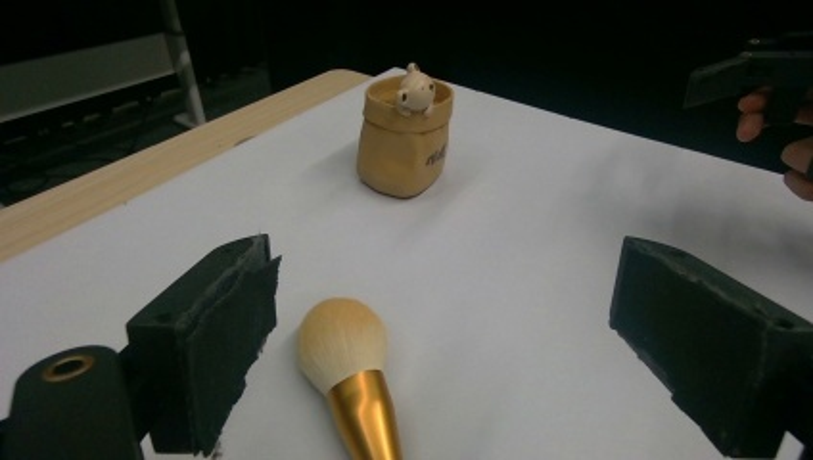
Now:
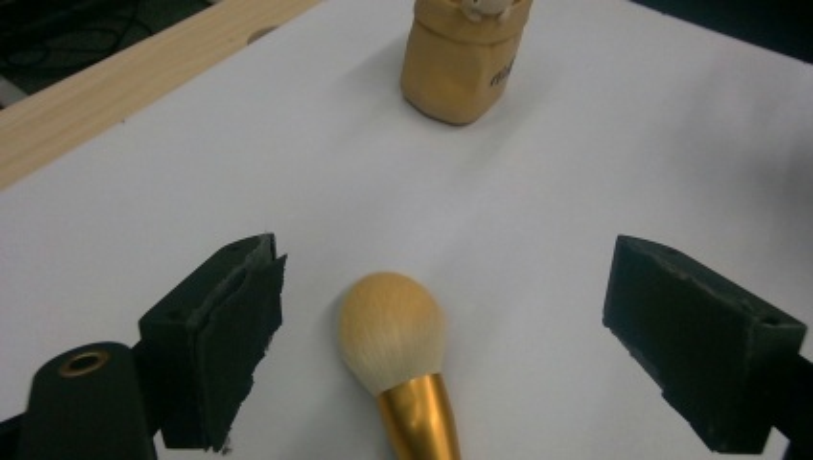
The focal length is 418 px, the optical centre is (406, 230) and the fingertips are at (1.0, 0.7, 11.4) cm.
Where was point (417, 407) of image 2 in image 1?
[359, 396]
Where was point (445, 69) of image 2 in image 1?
[389, 153]
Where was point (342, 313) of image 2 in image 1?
[300, 328]
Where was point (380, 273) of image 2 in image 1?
[333, 296]
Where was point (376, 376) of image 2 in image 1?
[327, 374]
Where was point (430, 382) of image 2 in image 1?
[372, 376]
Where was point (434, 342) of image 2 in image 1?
[375, 343]
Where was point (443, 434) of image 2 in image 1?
[383, 418]
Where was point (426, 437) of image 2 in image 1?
[367, 422]
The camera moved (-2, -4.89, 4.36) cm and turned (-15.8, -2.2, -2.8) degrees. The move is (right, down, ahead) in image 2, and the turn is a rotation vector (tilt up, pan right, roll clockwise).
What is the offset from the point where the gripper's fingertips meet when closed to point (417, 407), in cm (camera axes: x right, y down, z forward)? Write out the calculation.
In image 1: (359, 396)
Lens distortion: small
With the camera's turn undone = (359, 396) rotated by (15.8, 2.2, 2.8) degrees = (373, 271)
Parallax in y = 271 − 407 = -136 px
Pixels from centre = 271 − 230 = 41 px
Depth = (focal length × move down − pixels from centre × move ahead) / parallax = (418 × (-4.89) − 41 × 4.36) / (-136) = (-2044.02 − 178.76) / (-136) = -2222.78 / (-136) = 16.3 cm
Right of the camera = (x − centre x) × depth / focal length = (417 − 406) × 16.3 / 418 = 0.4 cm
Down from the camera = (y − centre y) × depth / focal length = (407 − 230) × 16.3 / 418 = 6.9 cm
From the fingertips = (right, down, depth) − fingertips = (0.4, 6.9, 16.3) − (1.0, 0.7, 11.4) = (-0.6, 6.2, 4.9) cm
Would closing now pinch that exact spot? no
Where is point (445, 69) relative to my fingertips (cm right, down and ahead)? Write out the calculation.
In image 1: (389, 153)
Lens distortion: small
With the camera's turn undone = (389, 153) rotated by (15.8, 2.2, 2.8) degrees = (411, 24)
Parallax in y = 24 − 69 = -45 px
Pixels from centre = 24 − 230 = -206 px
Depth = (focal length × move down − pixels from centre × move ahead) / parallax = (418 × (-4.89) − (-206) × 4.36) / (-45) = (-2044.02 − (-898.16)) / (-45) = -1145.86 / (-45) = 25.5 cm
Right of the camera = (x − centre x) × depth / focal length = (445 − 406) × 25.5 / 418 = 2.4 cm
Down from the camera = (y − centre y) × depth / focal length = (69 − 230) × 25.5 / 418 = -9.8 cm
From the fingertips = (right, down, depth) − fingertips = (2.4, -9.8, 25.5) − (1.0, 0.7, 11.4) = (1.4, -10.5, 14.1) cm
Would closing now pinch that exact spot? no
